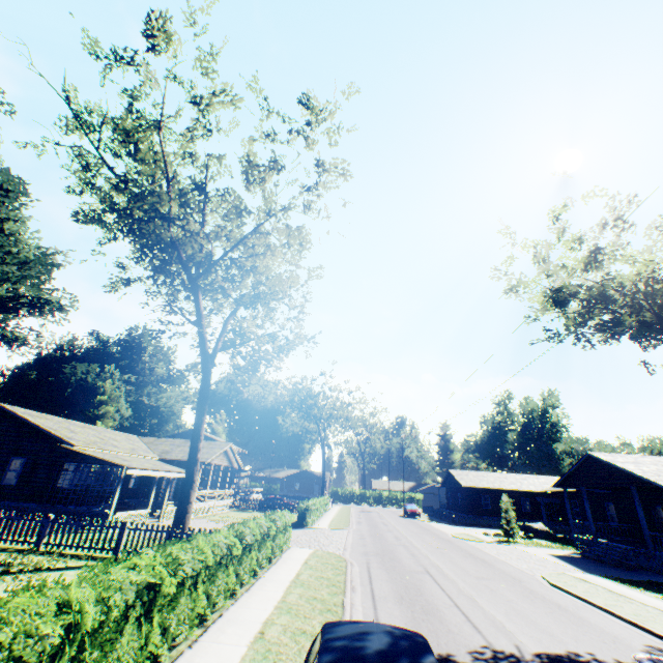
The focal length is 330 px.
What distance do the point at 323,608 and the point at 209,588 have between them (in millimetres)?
3509

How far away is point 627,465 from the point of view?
21062 millimetres

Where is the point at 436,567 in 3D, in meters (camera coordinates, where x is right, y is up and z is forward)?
(5.14, -11.53, 16.22)

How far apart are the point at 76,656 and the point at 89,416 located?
54.1 meters

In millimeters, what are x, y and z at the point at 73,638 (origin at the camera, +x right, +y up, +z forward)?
(-3225, -3833, 4137)

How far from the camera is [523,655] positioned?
25.3ft

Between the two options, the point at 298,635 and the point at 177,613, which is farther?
the point at 298,635

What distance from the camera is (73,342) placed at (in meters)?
67.2

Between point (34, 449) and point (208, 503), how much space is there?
1547 centimetres

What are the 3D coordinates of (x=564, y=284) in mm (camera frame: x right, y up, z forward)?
(14831, 3006, 21141)

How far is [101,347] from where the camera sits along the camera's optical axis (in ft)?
201

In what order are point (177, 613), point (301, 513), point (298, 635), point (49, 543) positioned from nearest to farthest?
point (177, 613), point (298, 635), point (49, 543), point (301, 513)

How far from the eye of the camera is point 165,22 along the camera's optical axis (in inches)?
492

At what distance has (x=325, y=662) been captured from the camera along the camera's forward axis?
346 cm

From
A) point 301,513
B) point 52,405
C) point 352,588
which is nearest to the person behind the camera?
point 352,588

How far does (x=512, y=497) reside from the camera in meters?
43.6

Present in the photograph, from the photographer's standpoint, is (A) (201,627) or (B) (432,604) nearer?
(A) (201,627)

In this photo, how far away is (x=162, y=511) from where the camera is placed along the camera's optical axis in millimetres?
24688

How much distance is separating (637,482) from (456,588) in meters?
15.8

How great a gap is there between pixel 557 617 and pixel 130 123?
27.8 metres

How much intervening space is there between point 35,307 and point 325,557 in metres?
47.0

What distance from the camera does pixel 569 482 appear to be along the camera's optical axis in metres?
26.7
